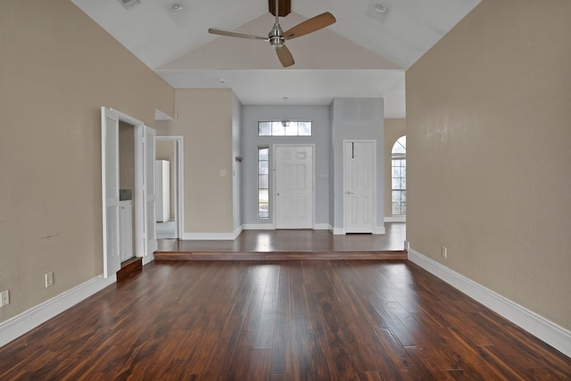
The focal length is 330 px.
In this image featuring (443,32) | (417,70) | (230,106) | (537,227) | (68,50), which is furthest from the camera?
(230,106)

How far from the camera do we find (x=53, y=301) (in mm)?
2887

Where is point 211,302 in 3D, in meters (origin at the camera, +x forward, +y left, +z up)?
(3.19, 0.71, -1.07)

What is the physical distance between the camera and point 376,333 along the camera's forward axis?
250 centimetres

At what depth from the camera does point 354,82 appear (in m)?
5.66

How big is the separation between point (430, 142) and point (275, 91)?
307cm

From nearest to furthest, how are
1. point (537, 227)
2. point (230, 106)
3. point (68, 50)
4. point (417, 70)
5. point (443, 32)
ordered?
point (537, 227) → point (68, 50) → point (443, 32) → point (417, 70) → point (230, 106)

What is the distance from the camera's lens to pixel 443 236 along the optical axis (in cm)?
391

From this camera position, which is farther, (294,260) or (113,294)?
(294,260)

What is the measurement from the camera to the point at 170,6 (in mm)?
3918

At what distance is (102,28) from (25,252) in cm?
247

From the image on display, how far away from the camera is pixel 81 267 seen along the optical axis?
3314mm

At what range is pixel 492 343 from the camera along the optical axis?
7.73ft

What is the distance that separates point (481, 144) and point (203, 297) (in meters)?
3.08

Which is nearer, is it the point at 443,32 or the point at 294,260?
the point at 443,32

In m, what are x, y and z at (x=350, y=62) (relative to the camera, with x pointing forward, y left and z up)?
(4.96, -0.96, 1.90)

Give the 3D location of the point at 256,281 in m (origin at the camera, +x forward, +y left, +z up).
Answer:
(3.88, 0.34, -1.06)

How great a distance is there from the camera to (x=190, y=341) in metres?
2.39

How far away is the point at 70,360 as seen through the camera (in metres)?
2.14

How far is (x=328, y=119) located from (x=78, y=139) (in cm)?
526

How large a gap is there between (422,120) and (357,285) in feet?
7.67

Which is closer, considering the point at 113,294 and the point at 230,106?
the point at 113,294

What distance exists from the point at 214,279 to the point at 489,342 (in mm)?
2798
